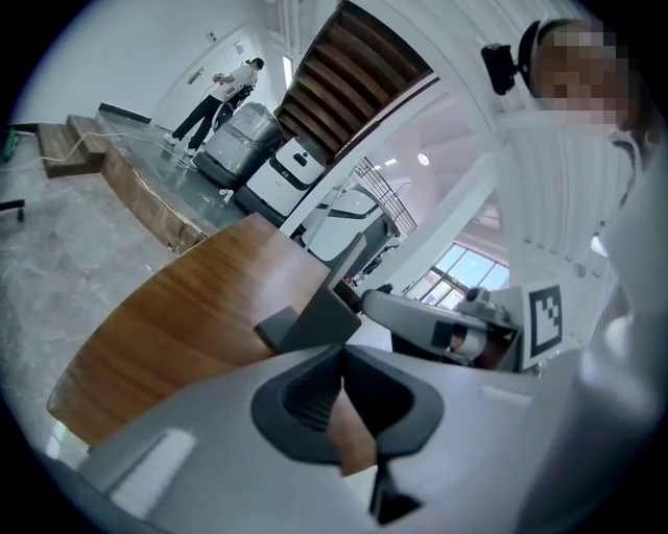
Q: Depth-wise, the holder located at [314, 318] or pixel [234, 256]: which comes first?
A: The holder located at [314, 318]
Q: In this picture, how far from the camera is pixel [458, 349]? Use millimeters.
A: Roughly 99mm
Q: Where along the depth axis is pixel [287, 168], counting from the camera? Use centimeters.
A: Roughly 148.4cm
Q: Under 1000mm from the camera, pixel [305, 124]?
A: No
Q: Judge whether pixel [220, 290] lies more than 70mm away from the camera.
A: Yes
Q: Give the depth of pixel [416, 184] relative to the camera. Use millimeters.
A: Roughly 5975mm
